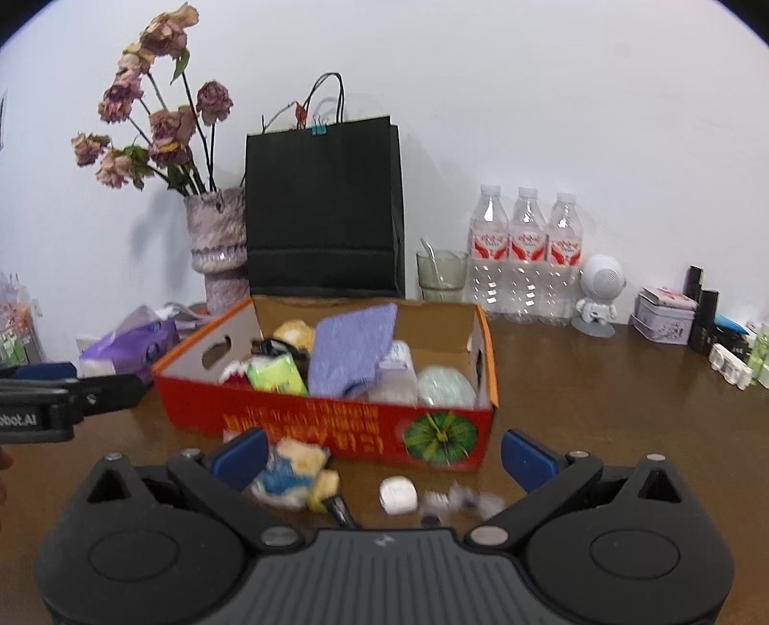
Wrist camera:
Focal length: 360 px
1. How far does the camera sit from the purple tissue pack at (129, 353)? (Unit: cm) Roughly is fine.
~37 cm
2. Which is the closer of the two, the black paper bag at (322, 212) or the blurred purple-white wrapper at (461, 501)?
the blurred purple-white wrapper
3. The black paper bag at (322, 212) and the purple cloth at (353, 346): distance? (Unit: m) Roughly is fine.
~0.26 m
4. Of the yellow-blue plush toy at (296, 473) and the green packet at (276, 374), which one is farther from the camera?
the green packet
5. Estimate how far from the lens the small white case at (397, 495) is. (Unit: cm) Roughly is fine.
~26 cm
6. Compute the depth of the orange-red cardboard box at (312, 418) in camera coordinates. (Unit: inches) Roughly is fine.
~11 in
